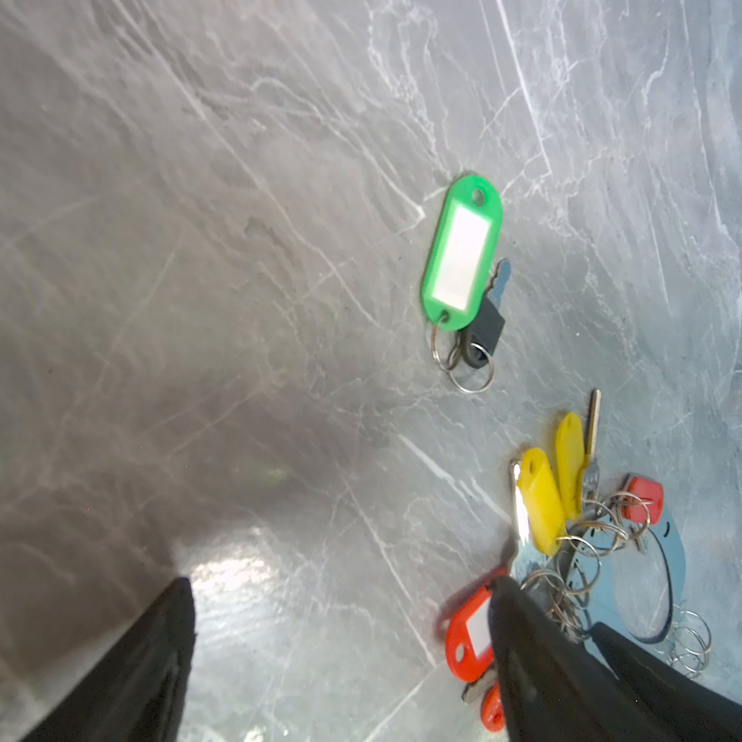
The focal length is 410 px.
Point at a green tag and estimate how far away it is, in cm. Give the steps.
Pixel: (472, 214)
Edge pixels: (442, 328), (483, 179)
Size in the image = sqrt((483 - 442)**2 + (328 - 179)**2) = 155 px
Actual size ~ 4.9 cm
Distance = focal length * actual size / size in the image = 410 * 4.9 / 155 = 13.0 cm
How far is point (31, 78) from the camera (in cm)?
7.9
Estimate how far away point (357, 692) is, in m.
0.136
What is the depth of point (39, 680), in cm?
8.9
